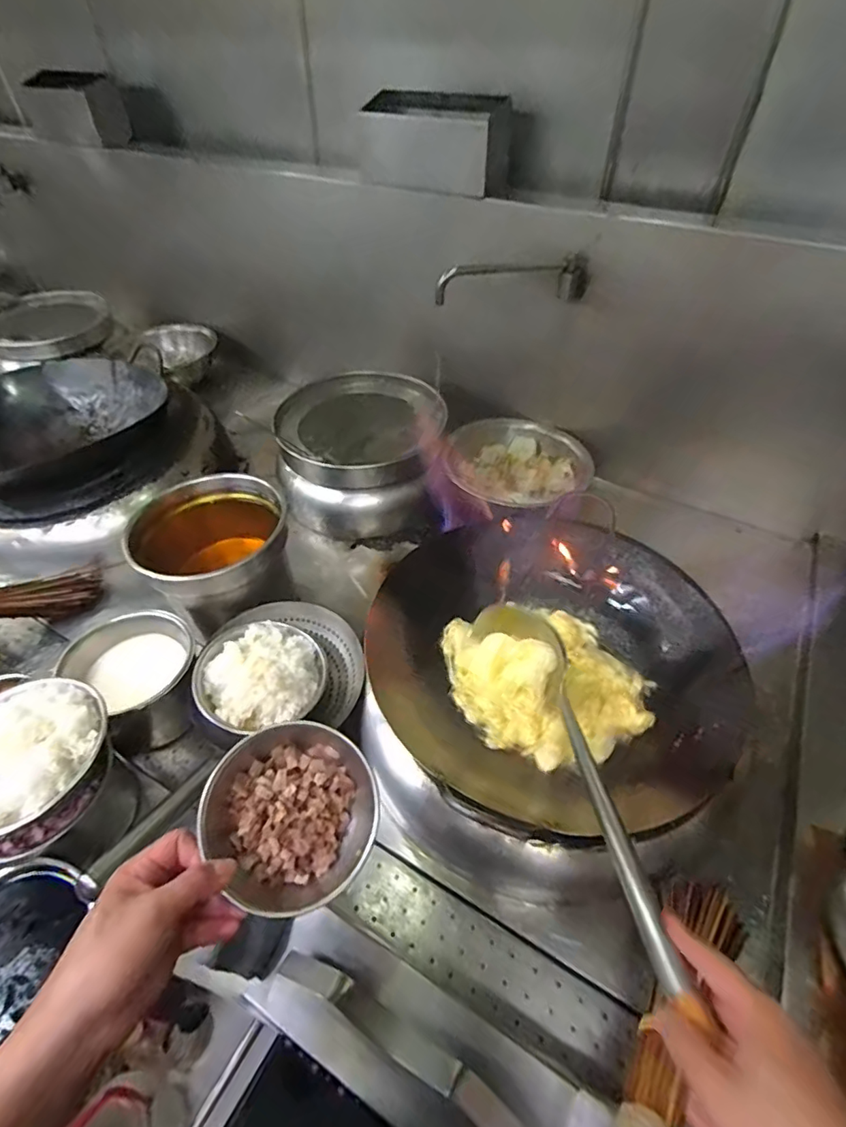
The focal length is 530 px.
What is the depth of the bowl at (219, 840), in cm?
43.9
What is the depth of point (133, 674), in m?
0.714
